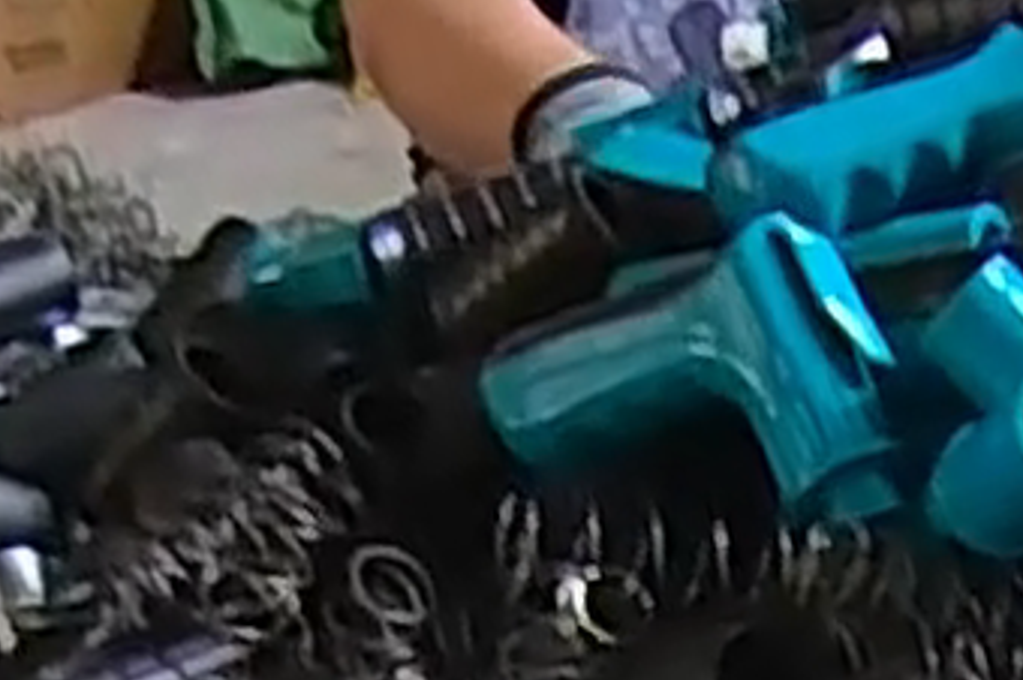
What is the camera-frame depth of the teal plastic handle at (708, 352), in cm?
59.6
